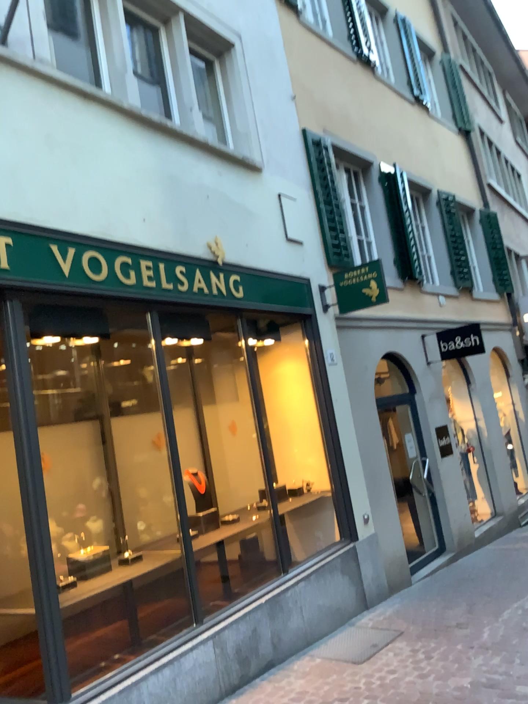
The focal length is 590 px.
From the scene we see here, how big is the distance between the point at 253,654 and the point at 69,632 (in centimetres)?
133

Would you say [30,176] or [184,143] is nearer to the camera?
[30,176]

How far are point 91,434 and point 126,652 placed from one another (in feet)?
5.03

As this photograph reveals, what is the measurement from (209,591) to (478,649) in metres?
1.98

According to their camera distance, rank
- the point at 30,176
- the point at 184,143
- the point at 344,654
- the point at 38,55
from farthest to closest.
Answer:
1. the point at 184,143
2. the point at 344,654
3. the point at 38,55
4. the point at 30,176

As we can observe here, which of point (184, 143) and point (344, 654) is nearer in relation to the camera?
point (344, 654)

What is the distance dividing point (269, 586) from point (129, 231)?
115 inches

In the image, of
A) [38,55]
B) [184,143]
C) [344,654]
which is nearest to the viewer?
[38,55]

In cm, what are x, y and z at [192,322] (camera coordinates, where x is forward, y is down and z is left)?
(477, -18, 57)

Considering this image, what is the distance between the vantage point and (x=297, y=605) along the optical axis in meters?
4.82

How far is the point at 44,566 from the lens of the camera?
3.14 metres

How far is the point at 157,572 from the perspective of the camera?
4.05 meters

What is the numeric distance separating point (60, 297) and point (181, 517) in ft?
6.12

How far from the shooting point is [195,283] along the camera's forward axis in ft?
15.3

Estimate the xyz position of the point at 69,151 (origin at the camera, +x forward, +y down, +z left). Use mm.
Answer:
(3855, -1265, 1271)

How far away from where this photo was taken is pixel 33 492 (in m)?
3.17

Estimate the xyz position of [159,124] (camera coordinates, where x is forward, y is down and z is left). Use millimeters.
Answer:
(4699, -1762, 824)

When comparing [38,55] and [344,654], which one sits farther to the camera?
[344,654]

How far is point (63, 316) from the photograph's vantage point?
3.72m

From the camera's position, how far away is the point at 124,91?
4465 mm

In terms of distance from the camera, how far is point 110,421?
4.57 meters

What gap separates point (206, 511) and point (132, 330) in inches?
64.7

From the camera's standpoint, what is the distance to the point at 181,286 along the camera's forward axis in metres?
4.53
